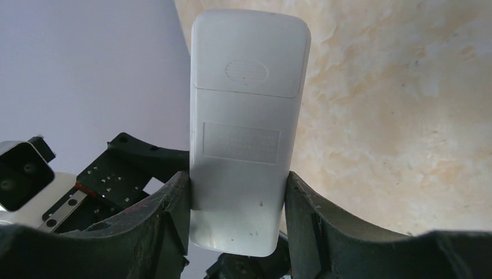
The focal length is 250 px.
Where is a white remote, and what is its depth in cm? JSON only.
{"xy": [250, 43], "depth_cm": 10.9}
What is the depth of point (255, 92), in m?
0.12
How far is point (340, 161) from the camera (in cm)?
29.1
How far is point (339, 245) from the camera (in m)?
0.06
